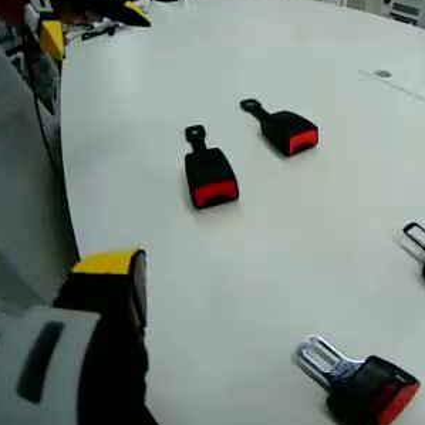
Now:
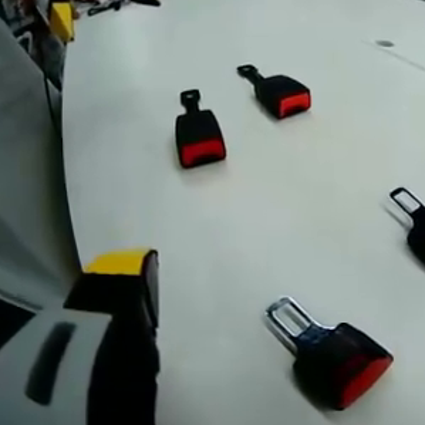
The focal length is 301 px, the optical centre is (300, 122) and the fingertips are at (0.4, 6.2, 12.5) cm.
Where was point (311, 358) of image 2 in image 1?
[344, 391]
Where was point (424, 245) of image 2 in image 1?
out of view
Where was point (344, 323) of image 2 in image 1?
[373, 356]
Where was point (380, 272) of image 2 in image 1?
[397, 304]
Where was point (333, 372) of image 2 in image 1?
[366, 401]
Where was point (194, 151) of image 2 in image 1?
[206, 192]
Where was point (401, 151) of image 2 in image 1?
[406, 183]
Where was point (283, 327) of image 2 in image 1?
[314, 365]
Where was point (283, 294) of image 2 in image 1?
[311, 334]
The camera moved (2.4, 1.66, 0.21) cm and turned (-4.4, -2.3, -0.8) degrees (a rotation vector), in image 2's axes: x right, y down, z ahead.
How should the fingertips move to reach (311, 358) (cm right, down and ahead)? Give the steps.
Match in image 1: (344, 391)
Lens distortion: too large to triangulate
Depth by eye ≈ 13.5 cm
Right of the camera ≈ 0.7 cm
Down from the camera ≈ 13.8 cm
From the fingertips = (right, down, depth) − fingertips = (0.7, 13.8, 13.5) − (0.4, 6.2, 12.5) = (0.3, 7.6, 1.0) cm
If I closed now, would that point be between the fingertips? no
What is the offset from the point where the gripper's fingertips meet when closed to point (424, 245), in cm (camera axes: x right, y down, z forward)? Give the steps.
Match in image 1: out of view, so can't triangulate
Depth by eye ≈ 20.8 cm
Right of the camera ≈ 9.8 cm
Down from the camera ≈ 9.7 cm
From the fingertips = (right, down, depth) − fingertips = (9.8, 9.7, 20.8) − (0.4, 6.2, 12.5) = (9.4, 3.5, 8.3) cm
If I closed now, would that point be between the fingertips? no
